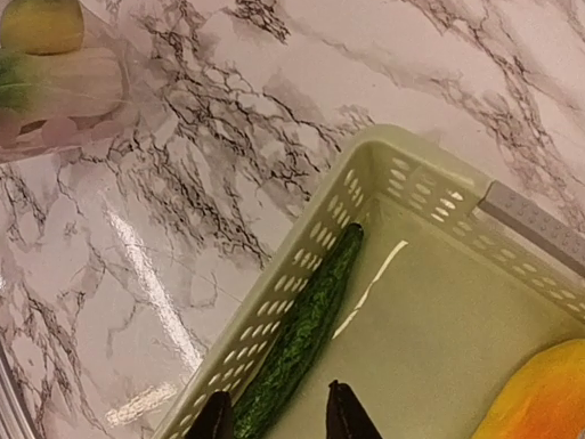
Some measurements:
Operator: Which direction, right or left, would a camera pan that heads toward the basket seen at (470,279)?
Robot: right
Operator: Suppose a toy car drives from the basket seen at (470,279) straight to the photo's right side. Does it have to cross the middle of the photo?
Robot: no
Operator: From the wrist camera's view, which side of the yellow fruit seen at (42,22) faces away from the gripper: left or right?
Robot: left
